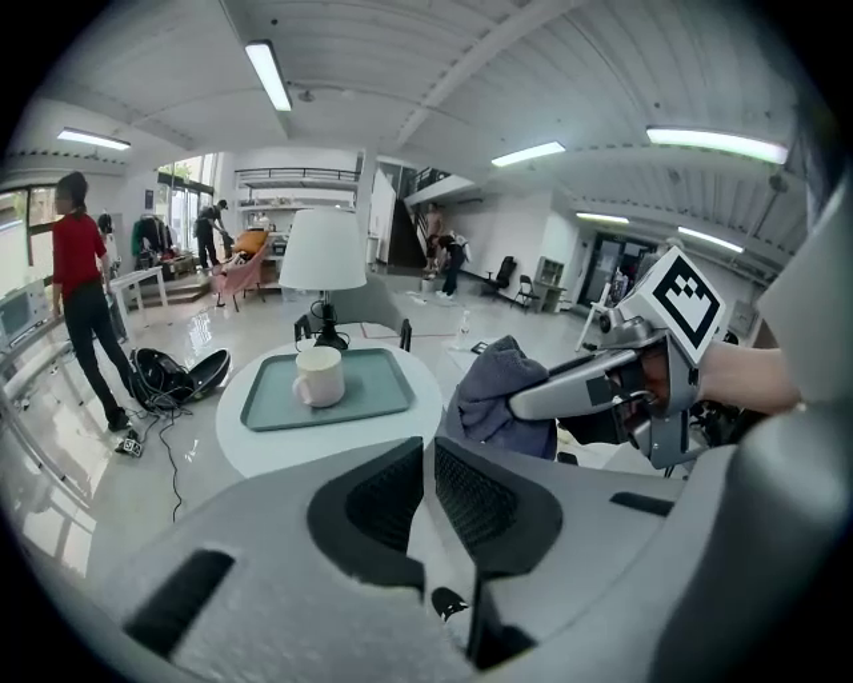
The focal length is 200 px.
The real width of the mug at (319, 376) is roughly 0.083m.
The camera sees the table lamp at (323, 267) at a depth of 0.378m.
